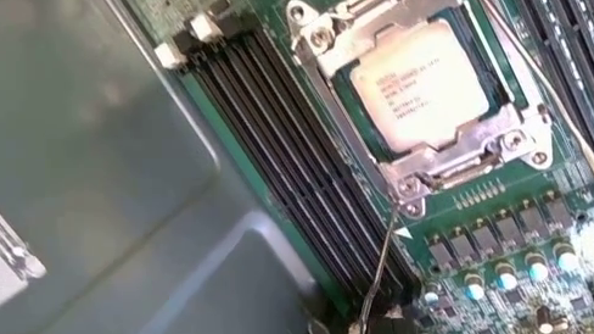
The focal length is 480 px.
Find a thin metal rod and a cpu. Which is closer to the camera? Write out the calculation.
Thin metal rod: at (380, 270), depth ≈ 22.2 cm
Cpu: at (420, 93), depth ≈ 18.2 cm
Depths: 18.2 < 22.2
Closer: cpu
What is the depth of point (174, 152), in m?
0.194
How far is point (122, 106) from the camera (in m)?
0.180
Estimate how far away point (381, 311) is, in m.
0.227
